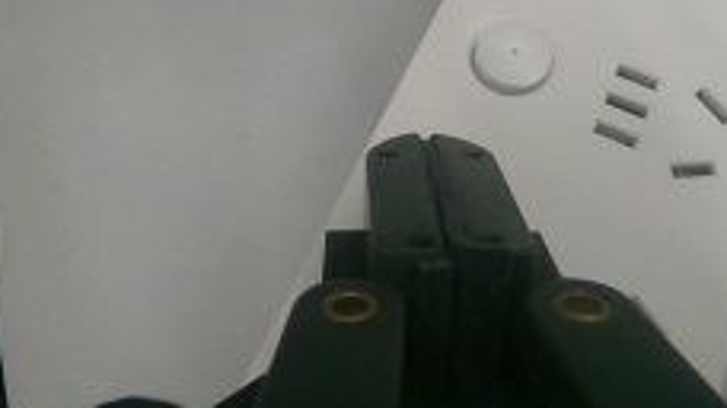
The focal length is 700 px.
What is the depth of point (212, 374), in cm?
13.8
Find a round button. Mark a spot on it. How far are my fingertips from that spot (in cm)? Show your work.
Where the fingertips would meet: at (404, 189), depth ≈ 11.2 cm
Round button: at (511, 58), depth ≈ 12.8 cm
Ahead = object depth - fingertip depth = 12.8 - 11.2 = 1.6 cm
Right of the fingertips ≈ 2.1 cm
Down from the fingertips ≈ -2.3 cm
Straight-line distance = √(ahead² + right² + down²) = √(1.6² + 2.1² + (-2.3)²) = 3.5 cm
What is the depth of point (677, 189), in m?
0.12
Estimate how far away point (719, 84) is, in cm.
12.8
